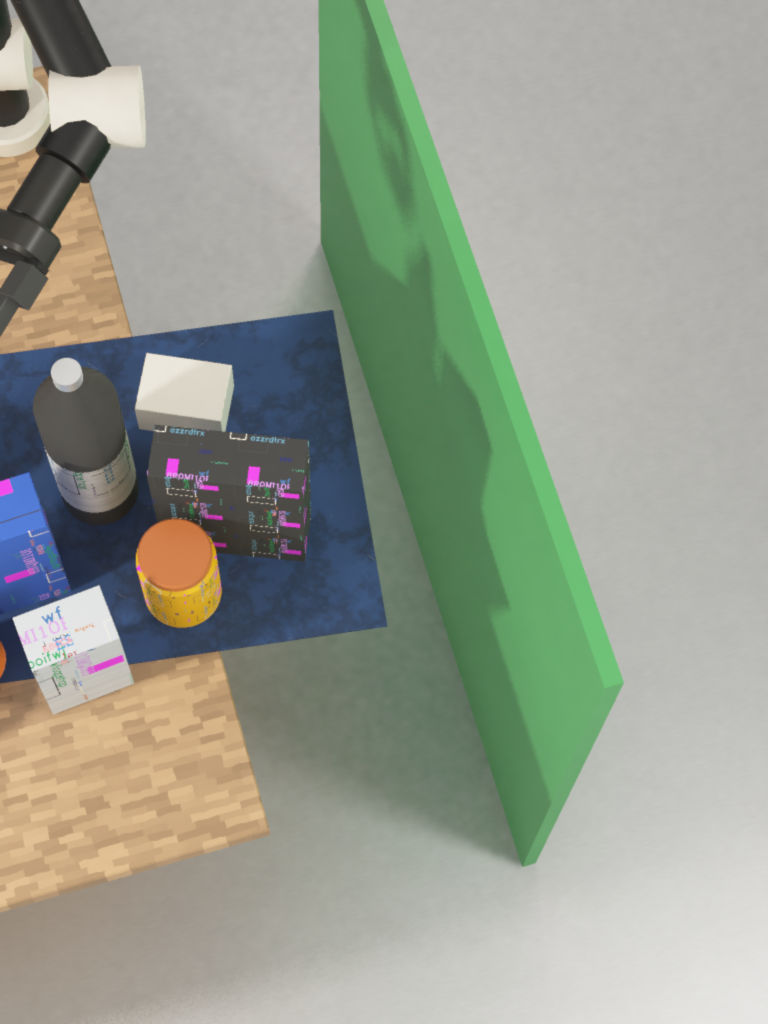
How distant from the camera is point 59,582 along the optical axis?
2159 mm

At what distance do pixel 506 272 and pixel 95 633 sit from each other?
128.0 centimetres

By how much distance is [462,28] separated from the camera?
3.244 metres

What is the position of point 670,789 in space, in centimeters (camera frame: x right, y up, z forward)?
(40.6, -39.3, 278.3)

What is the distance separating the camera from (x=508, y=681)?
2.447 m

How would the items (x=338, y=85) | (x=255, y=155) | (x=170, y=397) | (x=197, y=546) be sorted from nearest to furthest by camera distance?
1. (x=197, y=546)
2. (x=170, y=397)
3. (x=338, y=85)
4. (x=255, y=155)

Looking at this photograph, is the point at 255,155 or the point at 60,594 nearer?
the point at 60,594

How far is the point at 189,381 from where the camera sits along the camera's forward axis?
7.318ft

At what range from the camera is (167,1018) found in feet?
8.692

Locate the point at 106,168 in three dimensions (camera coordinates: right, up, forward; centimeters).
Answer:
(-44.2, 54.7, 312.9)

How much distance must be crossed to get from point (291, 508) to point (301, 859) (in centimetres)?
82.6

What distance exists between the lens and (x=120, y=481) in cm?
214.4

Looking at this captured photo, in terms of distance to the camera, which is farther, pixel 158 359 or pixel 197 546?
pixel 158 359

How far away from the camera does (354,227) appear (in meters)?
2.712

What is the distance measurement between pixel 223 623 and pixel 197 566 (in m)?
0.133

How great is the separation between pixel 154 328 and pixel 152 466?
1.038 metres

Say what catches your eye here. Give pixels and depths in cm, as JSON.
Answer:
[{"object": "jar", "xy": [179, 572], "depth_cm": 206.9}]

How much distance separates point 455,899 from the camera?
8.917 feet
